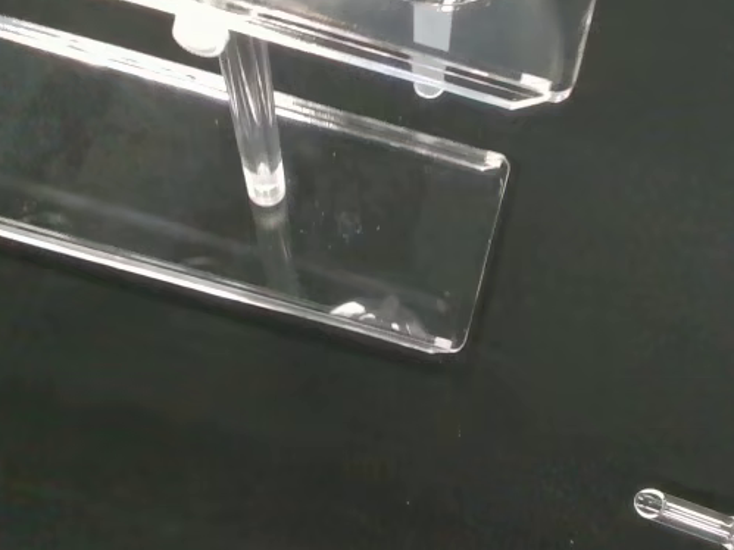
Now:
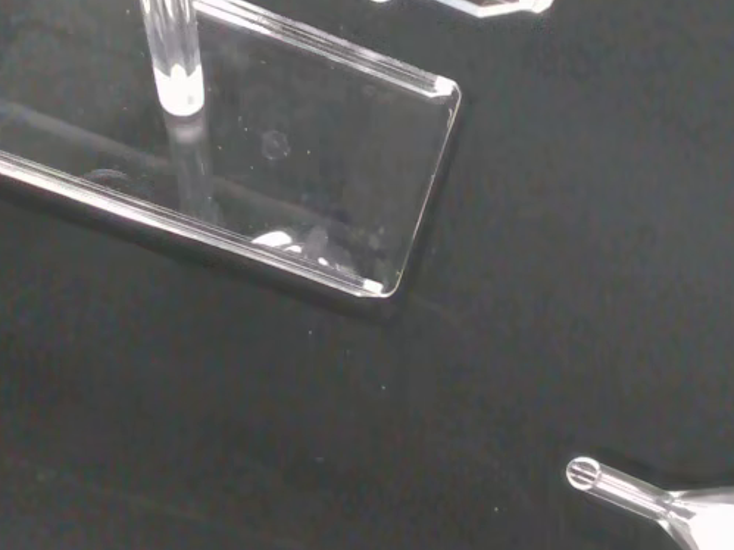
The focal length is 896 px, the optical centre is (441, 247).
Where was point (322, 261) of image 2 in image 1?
[395, 325]
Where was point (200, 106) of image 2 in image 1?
[282, 196]
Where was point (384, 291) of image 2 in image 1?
[453, 347]
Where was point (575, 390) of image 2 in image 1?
[636, 426]
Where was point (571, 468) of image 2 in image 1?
[638, 499]
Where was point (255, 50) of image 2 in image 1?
[327, 144]
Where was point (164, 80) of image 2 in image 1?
[251, 177]
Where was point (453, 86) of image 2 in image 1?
[502, 158]
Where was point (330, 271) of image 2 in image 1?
[403, 333]
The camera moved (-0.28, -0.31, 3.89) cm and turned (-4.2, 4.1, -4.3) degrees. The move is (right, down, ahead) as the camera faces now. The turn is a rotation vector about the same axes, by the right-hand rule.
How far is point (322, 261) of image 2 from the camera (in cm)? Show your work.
In image 1: (395, 325)
Lens distortion: small
Without the rotation = (395, 325) rotated by (4.2, -4.1, 4.3) degrees = (327, 253)
Shift in y = 253 - 261 = -8 px, too small to triangulate
Depth by eye ≈ 33.9 cm
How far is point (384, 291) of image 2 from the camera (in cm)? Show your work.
In image 1: (453, 347)
Lens distortion: small
Without the rotation = (453, 347) rotated by (4.2, -4.1, 4.3) degrees = (384, 279)
Shift in y = 279 - 291 = -12 px
Pixels from centre = 279 - 247 = 32 px
Depth = (focal length × move down - pixels from centre × move ahead) / shift = (896 × (-0.31) - 32 × 3.89) / (-12) = (-277.76 - 124.48) / (-12) = -402.24 / (-12) = 33.5 cm
